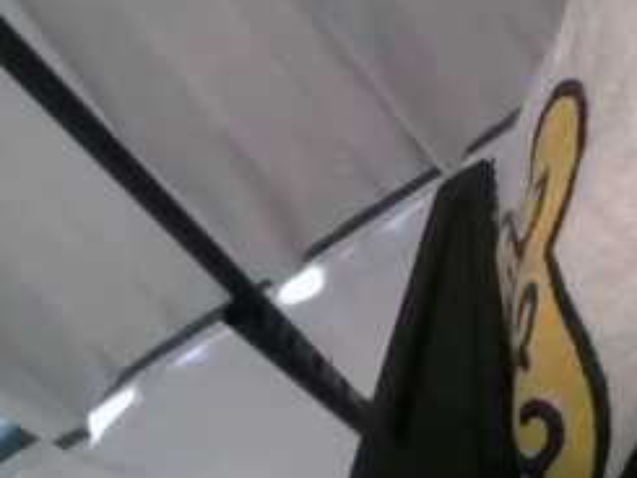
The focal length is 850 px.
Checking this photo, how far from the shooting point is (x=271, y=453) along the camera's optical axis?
155.3 centimetres

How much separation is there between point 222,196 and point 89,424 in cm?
56.2

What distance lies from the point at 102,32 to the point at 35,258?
455mm

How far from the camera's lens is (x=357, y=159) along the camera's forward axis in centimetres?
169.3

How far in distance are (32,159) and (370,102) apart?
23.82 inches

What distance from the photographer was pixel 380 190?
5.739ft

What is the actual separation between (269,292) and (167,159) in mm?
371

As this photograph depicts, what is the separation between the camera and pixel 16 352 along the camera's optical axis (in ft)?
5.485

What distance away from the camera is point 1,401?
1.669 metres

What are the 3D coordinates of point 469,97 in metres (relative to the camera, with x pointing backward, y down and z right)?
(-1.679, -0.287, 0.307)

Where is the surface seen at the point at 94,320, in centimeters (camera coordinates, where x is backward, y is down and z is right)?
(-174.1, 16.0, -43.1)

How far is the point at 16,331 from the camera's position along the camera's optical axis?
166.5 centimetres

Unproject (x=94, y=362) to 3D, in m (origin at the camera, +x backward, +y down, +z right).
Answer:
(-1.777, 0.246, -0.439)

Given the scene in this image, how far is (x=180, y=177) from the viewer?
1582mm

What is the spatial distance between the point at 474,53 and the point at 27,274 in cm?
93.7

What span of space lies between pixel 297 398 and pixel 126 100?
24.20 inches

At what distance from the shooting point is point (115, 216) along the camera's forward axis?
160.0 cm

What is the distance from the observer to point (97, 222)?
1.606 metres
